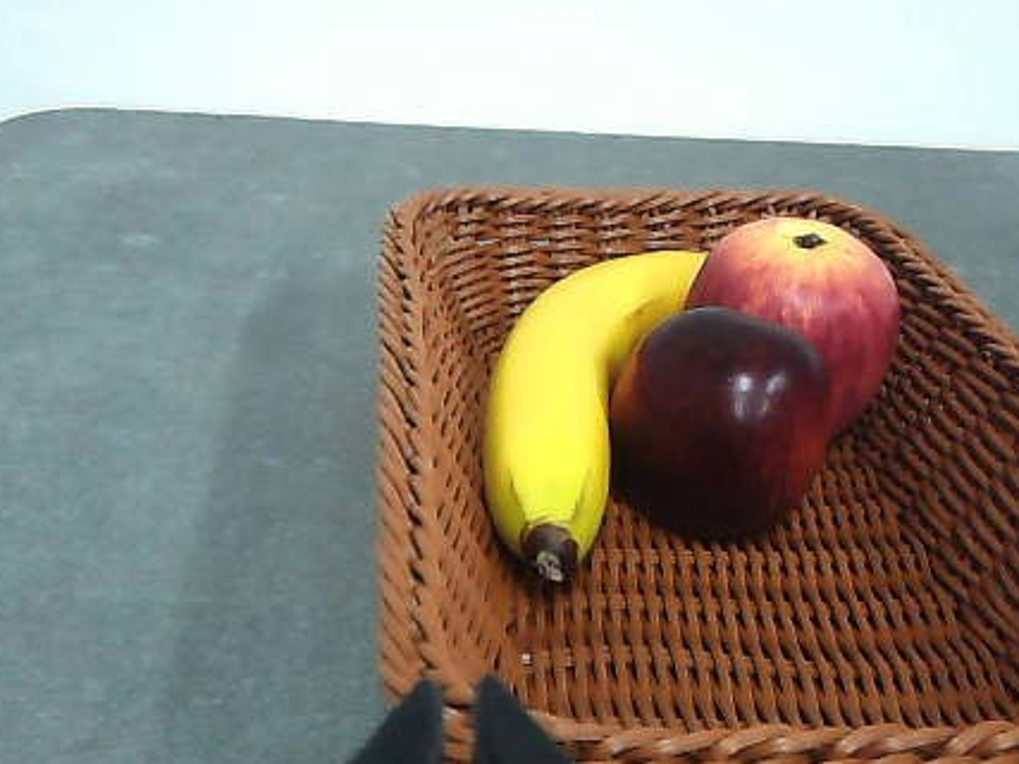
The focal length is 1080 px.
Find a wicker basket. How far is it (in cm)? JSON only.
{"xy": [800, 758], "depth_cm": 19.2}
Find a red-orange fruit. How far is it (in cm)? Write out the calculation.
Pixel: (800, 287)
Edges: (733, 231), (881, 377)
Size in the image = √((881 − 733)² + (377 − 231)²) = 208 px
Actual size ≈ 6.7 cm
Distance = focal length × actual size ÷ size in the image = 1080 × 6.7 ÷ 208 = 34.8 cm
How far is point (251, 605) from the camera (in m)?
0.31
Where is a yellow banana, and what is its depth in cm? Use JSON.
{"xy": [559, 404], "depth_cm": 31.4}
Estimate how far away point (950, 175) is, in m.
0.67
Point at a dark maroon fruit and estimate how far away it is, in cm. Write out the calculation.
Pixel: (721, 419)
Edges: (674, 531), (760, 318)
Size in the image = √((760 − 674)² + (531 − 318)²) = 230 px
Actual size ≈ 6.6 cm
Distance = focal length × actual size ÷ size in the image = 1080 × 6.6 ÷ 230 = 31.0 cm
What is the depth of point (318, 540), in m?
0.34
